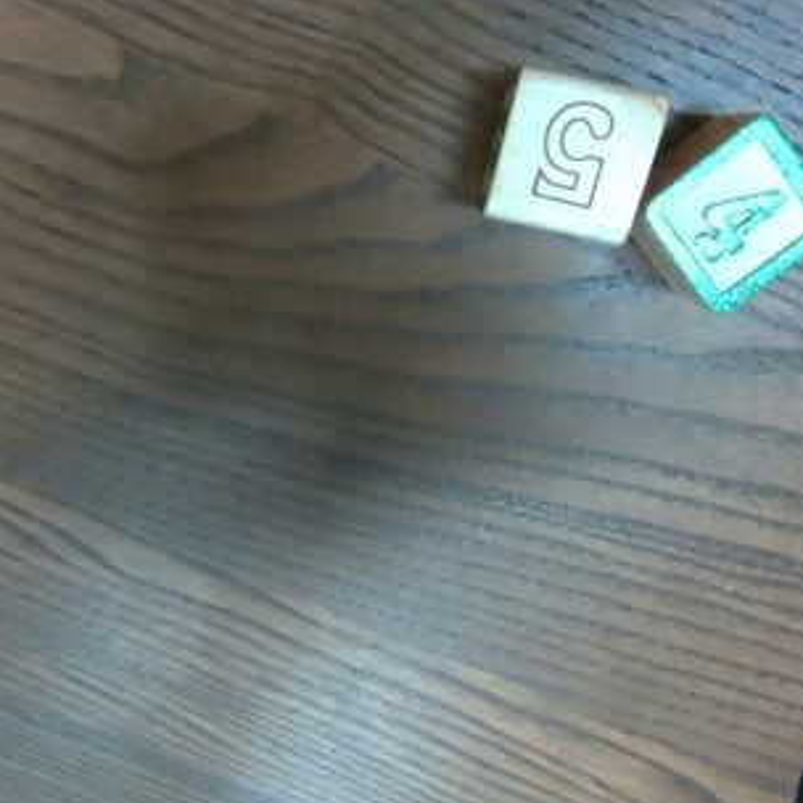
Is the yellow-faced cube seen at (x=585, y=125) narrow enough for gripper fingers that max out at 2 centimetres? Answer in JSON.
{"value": false}
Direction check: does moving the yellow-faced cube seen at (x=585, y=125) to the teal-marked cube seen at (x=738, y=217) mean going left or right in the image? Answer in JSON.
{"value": "right"}
